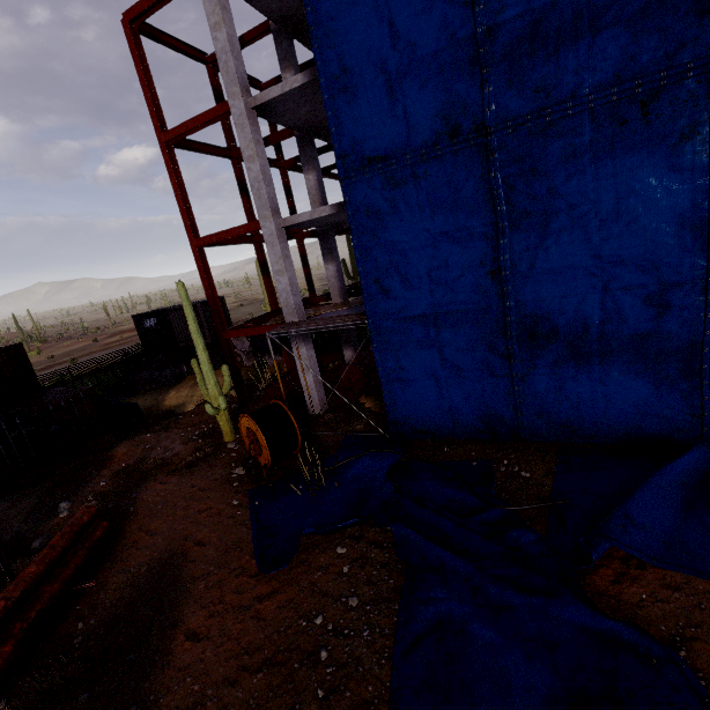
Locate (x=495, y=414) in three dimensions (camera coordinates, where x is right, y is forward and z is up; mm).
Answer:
(4012, 10500, -1691)

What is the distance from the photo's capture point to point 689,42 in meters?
6.68

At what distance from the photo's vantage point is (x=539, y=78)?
7730 millimetres

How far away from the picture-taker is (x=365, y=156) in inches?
382

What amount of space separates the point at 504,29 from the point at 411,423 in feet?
32.9

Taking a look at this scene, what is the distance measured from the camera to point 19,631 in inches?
280

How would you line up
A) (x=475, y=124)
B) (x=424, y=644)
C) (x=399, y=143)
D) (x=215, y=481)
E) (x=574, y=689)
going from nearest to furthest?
(x=574, y=689) < (x=424, y=644) < (x=475, y=124) < (x=399, y=143) < (x=215, y=481)

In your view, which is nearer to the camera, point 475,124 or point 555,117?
point 555,117

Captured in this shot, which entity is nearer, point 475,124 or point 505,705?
point 505,705

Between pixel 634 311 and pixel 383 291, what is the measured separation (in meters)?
6.10

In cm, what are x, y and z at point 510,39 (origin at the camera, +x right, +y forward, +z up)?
(330, 772, 668)

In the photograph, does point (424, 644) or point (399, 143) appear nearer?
point (424, 644)

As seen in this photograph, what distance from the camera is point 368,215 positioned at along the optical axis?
10.2m

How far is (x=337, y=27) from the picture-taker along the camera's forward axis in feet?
29.5

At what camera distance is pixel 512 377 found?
32.7 ft

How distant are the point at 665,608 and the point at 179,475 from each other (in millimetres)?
12887

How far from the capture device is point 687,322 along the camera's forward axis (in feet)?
26.3

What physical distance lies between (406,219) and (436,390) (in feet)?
16.2

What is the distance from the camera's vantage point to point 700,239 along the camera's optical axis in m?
7.49

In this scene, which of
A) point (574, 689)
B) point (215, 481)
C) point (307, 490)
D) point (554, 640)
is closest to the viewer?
point (574, 689)

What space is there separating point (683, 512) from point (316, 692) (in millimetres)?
7283

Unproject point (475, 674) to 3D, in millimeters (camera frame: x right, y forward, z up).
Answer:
(1711, 5245, -4513)

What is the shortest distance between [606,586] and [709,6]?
10274 millimetres
